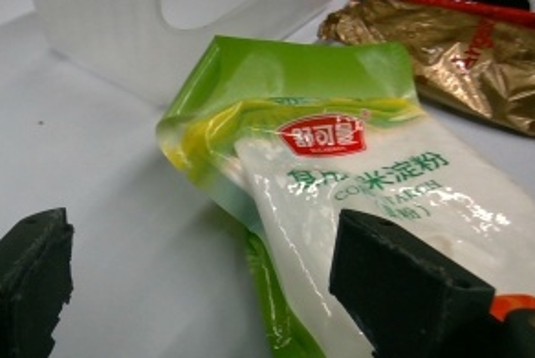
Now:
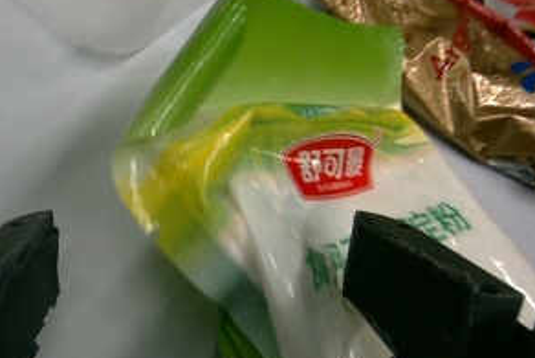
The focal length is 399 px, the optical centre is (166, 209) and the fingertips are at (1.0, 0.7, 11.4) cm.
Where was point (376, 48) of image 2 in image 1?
[363, 57]
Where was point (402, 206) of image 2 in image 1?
[390, 159]
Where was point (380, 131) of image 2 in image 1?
[368, 111]
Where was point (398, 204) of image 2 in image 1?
[387, 158]
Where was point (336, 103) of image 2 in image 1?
[322, 96]
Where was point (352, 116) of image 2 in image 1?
[335, 102]
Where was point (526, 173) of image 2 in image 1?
out of view
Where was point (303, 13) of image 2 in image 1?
[288, 45]
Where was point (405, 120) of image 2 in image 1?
[403, 104]
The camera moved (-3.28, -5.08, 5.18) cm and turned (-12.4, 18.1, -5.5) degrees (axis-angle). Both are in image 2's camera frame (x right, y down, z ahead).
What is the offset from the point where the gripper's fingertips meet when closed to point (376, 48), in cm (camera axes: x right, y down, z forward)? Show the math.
Same point in image 1: (363, 57)
Lens distortion: small
Corrected for the turn = (363, 57) rotated by (12.4, -18.1, 5.5) degrees = (252, -15)
Shift in x = 252 - 376 = -124 px
Pixels from centre = 252 - 166 = 86 px
Depth = (focal length × move right - pixels from centre × move ahead) / shift = (399 × (-3.28) - 86 × 5.18) / (-124) = (-1308.72 - 445.48) / (-124) = -1754.2 / (-124) = 14.1 cm
Right of the camera = (x - centre x) × depth / focal length = (376 - 166) × 14.1 / 399 = 7.4 cm
Down from the camera = (y - centre y) × depth / focal length = (48 - 209) × 14.1 / 399 = -5.7 cm
From the fingertips = (right, down, depth) - fingertips = (7.4, -5.7, 14.1) - (1.0, 0.7, 11.4) = (6.4, -6.4, 2.7) cm
If I closed now, would that point be between the fingertips? no
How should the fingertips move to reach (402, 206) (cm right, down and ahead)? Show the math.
Same point in image 1: (390, 159)
Lens distortion: small
Corrected for the turn = (390, 159) rotated by (12.4, -18.1, 5.5) degrees = (258, 93)
Shift in x = 258 - 402 = -144 px
Pixels from centre = 258 - 166 = 92 px
Depth = (focal length × move right - pixels from centre × move ahead) / shift = (399 × (-3.28) - 92 × 5.18) / (-144) = (-1308.72 - 476.56) / (-144) = -1785.28 / (-144) = 12.4 cm
Right of the camera = (x - centre x) × depth / focal length = (402 - 166) × 12.4 / 399 = 7.3 cm
Down from the camera = (y - centre y) × depth / focal length = (206 - 209) × 12.4 / 399 = -0.1 cm
From the fingertips = (right, down, depth) - fingertips = (7.3, -0.1, 12.4) - (1.0, 0.7, 11.4) = (6.3, -0.8, 1.0) cm
If I closed now, would that point be between the fingertips? no
